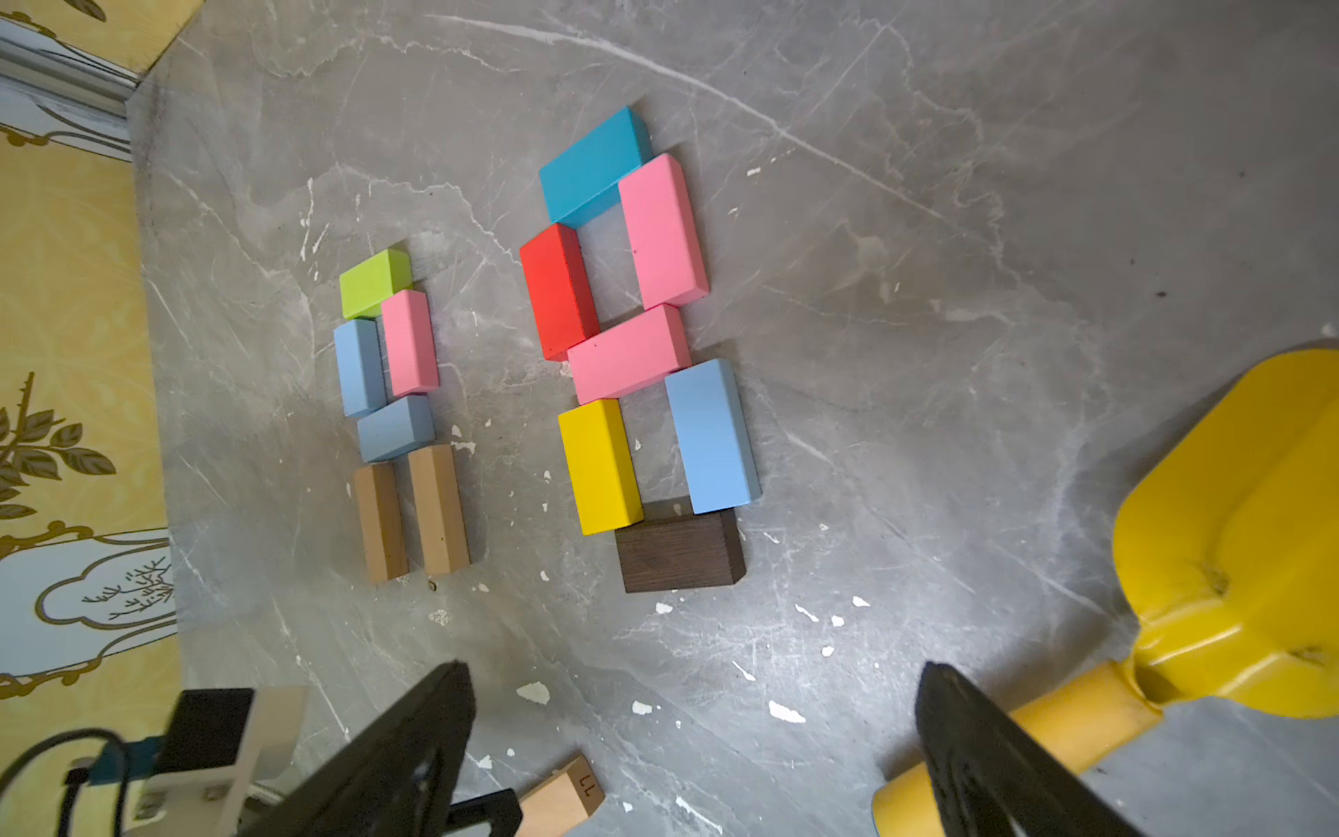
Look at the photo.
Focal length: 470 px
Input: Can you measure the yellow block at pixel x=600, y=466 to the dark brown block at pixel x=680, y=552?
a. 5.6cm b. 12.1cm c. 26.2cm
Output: a. 5.6cm
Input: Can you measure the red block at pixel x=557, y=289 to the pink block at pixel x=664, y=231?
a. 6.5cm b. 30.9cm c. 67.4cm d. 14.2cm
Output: a. 6.5cm
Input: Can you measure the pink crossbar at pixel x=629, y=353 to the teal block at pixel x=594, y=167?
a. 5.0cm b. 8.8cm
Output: b. 8.8cm
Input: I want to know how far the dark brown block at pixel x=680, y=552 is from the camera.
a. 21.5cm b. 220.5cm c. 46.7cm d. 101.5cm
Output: a. 21.5cm
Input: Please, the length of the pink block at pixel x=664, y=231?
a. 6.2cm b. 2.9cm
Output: a. 6.2cm
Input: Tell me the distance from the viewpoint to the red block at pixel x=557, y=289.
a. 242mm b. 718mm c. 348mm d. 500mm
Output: a. 242mm
